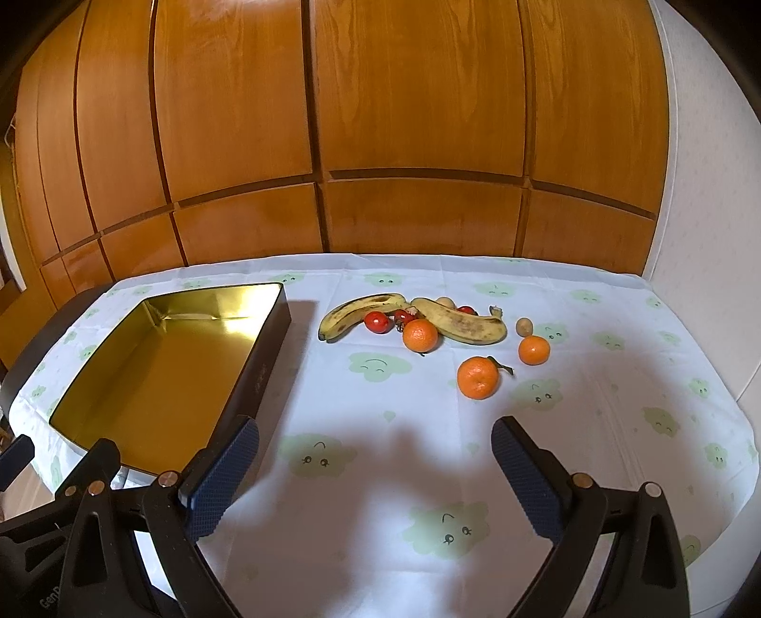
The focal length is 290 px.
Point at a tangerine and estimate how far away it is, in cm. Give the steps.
Position in the image: (476, 374)
Endpoints: (478, 356), (478, 399)
Apparent size = 399 − 356 = 43 px
True size ≈ 4.1 cm
Depth = focal length × true size ÷ apparent size = 290 × 4.1 ÷ 43 = 27.7 cm
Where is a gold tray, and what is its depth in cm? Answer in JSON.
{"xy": [157, 387], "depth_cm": 29.3}
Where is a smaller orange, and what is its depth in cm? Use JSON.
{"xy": [535, 348], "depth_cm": 29.6}
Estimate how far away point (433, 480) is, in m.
0.212
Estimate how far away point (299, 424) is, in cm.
26.0
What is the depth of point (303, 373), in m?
0.315
